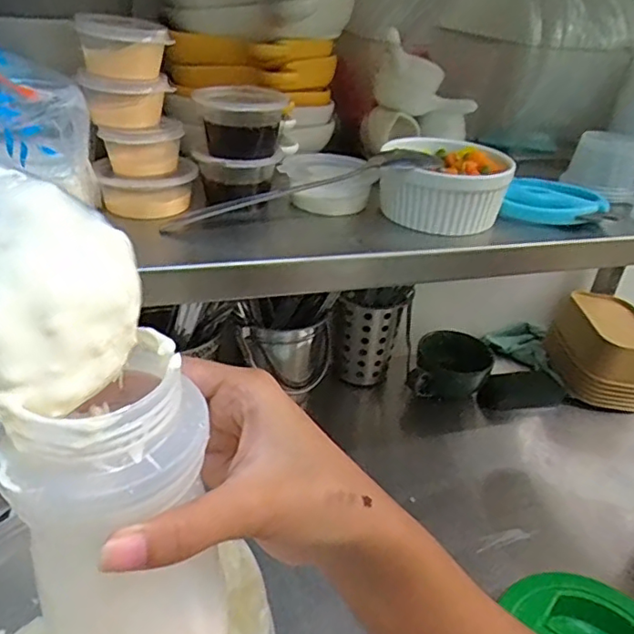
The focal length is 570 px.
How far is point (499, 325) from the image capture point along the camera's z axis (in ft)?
3.206

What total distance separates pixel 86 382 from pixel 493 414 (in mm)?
692

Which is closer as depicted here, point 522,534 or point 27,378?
point 27,378

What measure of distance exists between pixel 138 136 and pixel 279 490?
0.274 m

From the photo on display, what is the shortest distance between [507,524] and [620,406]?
0.980 ft

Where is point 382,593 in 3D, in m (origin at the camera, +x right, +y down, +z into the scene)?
(0.028, 0.118, 0.245)

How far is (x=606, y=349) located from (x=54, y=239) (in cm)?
76.4

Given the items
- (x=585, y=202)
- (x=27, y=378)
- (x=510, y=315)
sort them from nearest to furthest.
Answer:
(x=27, y=378) < (x=585, y=202) < (x=510, y=315)

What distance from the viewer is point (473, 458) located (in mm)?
676

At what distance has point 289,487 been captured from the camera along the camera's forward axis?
0.208 metres

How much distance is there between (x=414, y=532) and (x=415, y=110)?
401 millimetres

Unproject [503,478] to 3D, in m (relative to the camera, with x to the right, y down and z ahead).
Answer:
(0.216, 0.187, 0.664)

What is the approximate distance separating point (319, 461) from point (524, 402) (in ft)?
2.107

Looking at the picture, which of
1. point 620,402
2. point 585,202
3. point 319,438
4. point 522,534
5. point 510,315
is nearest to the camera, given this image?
point 319,438

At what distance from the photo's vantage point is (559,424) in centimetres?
78.2

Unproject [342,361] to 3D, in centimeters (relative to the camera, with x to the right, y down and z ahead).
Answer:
(3.5, 5.9, 76.6)

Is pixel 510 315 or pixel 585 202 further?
pixel 510 315

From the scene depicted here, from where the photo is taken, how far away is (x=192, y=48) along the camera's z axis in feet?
1.500

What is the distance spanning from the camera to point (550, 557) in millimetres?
578

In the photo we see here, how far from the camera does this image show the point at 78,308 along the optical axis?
16.8cm

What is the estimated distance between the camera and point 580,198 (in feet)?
1.495

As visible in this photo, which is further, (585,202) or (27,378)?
(585,202)

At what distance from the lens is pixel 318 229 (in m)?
0.418
